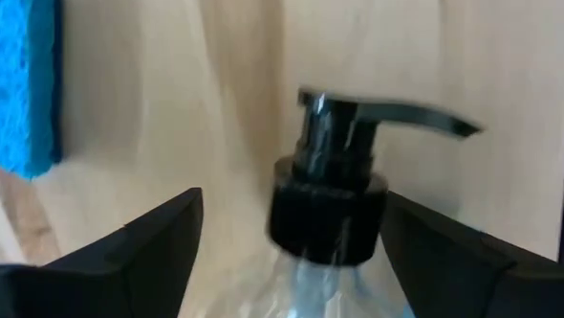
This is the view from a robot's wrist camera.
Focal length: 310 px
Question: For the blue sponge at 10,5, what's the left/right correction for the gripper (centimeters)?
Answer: 8.3 centimeters left.

